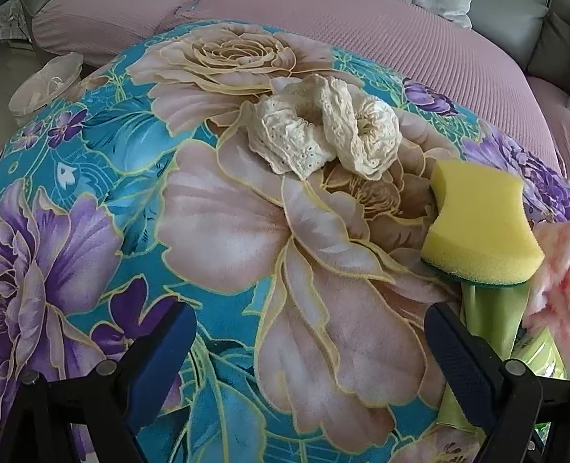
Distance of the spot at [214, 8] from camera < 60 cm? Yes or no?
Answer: yes
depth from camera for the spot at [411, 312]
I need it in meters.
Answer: 0.167 m
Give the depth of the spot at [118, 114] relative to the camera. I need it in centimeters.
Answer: 21.6 cm
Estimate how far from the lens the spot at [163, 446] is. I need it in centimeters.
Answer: 11.7 cm
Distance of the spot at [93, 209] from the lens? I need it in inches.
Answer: 7.0 in
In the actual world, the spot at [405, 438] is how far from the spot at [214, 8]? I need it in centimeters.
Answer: 60.6 cm
